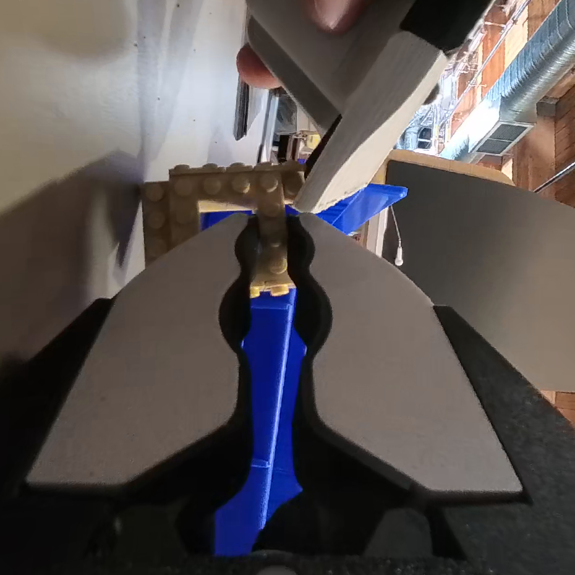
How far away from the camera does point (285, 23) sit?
13.1cm

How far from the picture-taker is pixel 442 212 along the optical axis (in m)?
0.687

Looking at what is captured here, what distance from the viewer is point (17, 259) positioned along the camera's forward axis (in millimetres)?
83

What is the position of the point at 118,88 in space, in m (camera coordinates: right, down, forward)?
(-0.041, -0.048, 0.116)

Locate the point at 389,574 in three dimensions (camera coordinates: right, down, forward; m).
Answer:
(0.011, 0.029, 0.055)

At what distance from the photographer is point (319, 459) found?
0.074 metres

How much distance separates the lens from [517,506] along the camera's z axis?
0.066m

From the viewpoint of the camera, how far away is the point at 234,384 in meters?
0.079

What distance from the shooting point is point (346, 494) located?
0.242 feet

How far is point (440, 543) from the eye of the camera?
64 millimetres

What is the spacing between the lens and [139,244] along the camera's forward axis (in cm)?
15.2
